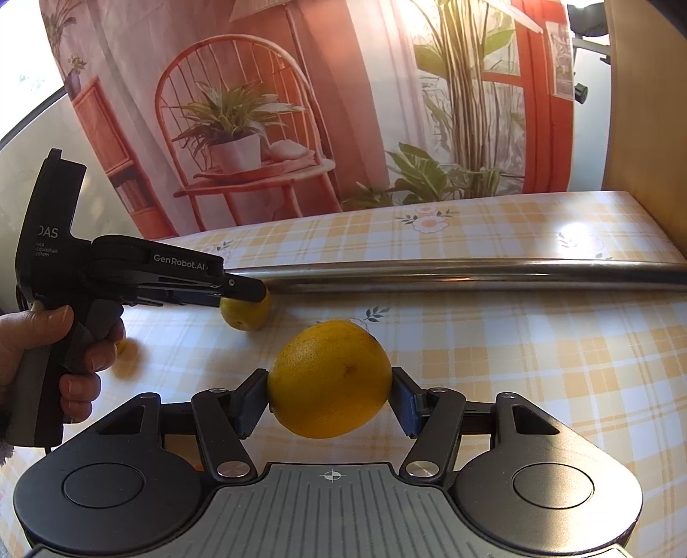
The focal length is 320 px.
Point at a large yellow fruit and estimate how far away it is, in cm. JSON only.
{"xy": [330, 378], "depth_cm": 11.4}
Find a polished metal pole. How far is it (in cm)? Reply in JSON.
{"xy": [497, 274], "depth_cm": 23.4}
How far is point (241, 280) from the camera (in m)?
0.237
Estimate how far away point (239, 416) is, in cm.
9.3
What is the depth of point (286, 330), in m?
0.283
